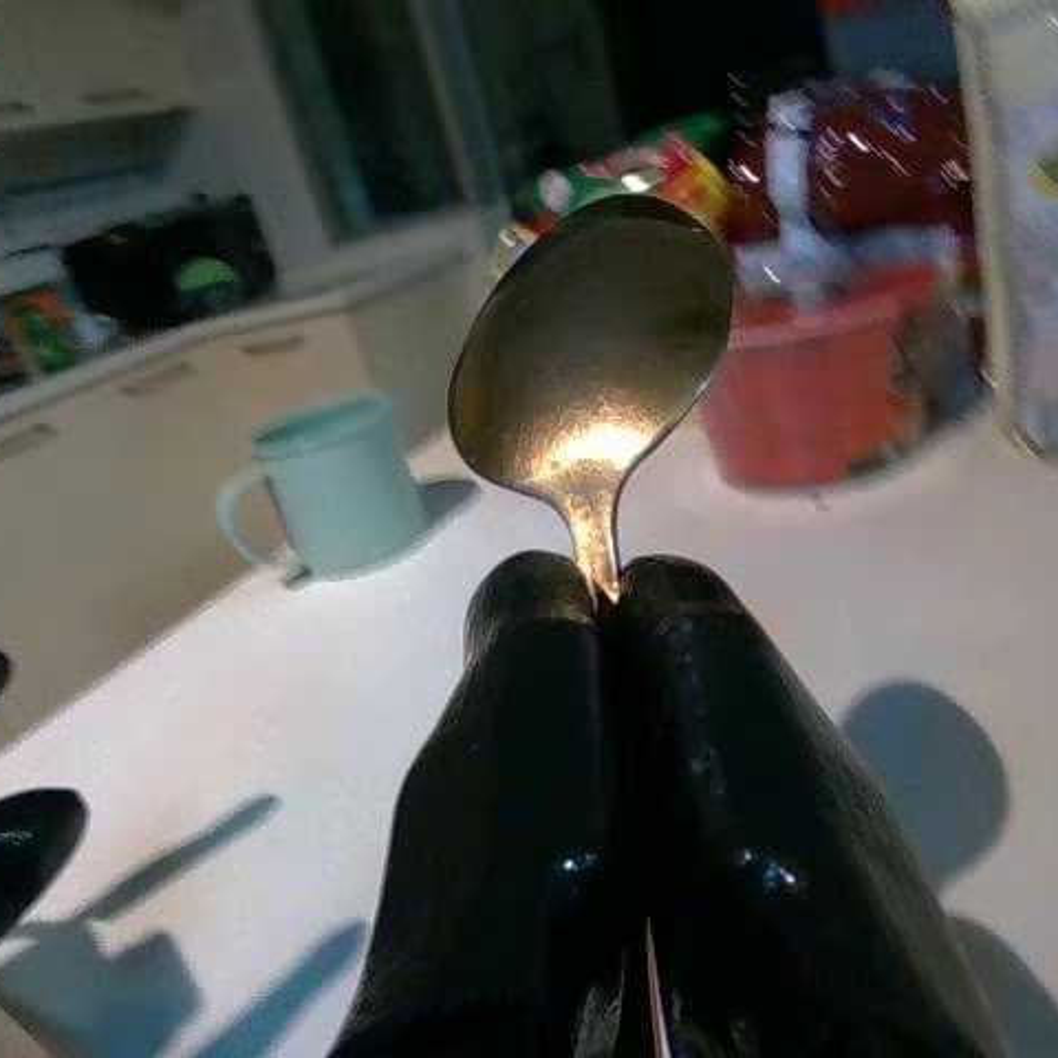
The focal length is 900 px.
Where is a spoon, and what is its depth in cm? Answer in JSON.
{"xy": [589, 353], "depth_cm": 12.1}
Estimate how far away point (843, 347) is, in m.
0.37
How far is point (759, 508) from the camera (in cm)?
41.8
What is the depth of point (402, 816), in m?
0.07
